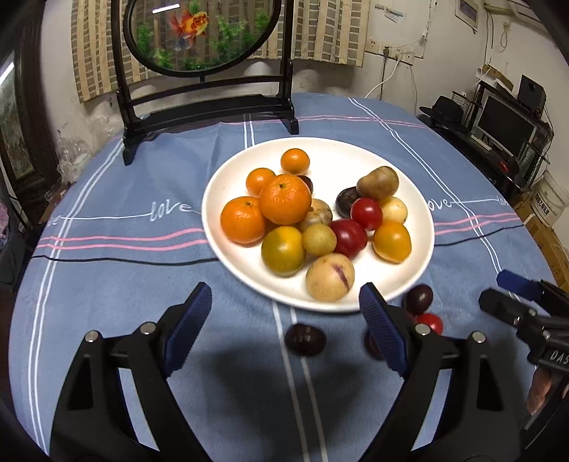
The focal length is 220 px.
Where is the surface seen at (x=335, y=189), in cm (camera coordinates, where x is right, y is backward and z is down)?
(6.6, -27.3, -4.6)

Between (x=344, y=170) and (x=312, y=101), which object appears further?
(x=312, y=101)

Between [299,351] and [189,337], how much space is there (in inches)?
3.59

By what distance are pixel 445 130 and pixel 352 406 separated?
138.3cm

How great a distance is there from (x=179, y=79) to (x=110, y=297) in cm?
105.2

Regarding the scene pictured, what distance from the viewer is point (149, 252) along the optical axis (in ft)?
0.659

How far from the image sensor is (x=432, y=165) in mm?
337

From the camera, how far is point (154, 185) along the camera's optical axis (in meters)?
0.270

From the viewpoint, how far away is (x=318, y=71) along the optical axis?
0.887m

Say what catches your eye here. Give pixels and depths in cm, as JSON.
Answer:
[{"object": "plate", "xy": [409, 281], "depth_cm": 15.8}, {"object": "red tomatoes", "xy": [366, 213], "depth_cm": 19.1}, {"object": "oranges", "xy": [285, 204], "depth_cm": 17.5}]

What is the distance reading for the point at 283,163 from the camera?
0.880ft

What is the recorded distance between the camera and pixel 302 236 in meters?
0.172

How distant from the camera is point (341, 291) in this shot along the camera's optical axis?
151 millimetres

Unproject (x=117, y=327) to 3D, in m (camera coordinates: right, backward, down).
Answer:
(-0.155, -0.143, 0.095)

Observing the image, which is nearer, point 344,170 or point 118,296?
point 118,296

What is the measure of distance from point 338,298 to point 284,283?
0.050 meters

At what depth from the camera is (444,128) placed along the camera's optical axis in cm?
94.0
